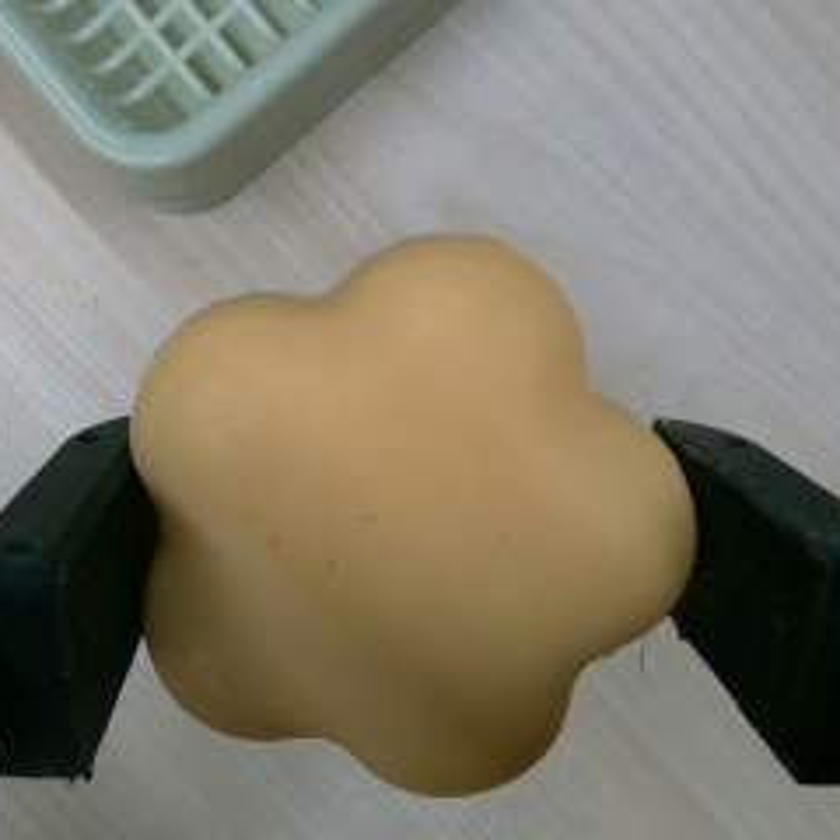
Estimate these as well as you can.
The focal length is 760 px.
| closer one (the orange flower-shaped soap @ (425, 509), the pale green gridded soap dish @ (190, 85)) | The orange flower-shaped soap. |
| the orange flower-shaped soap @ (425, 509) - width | 5.5 cm. |
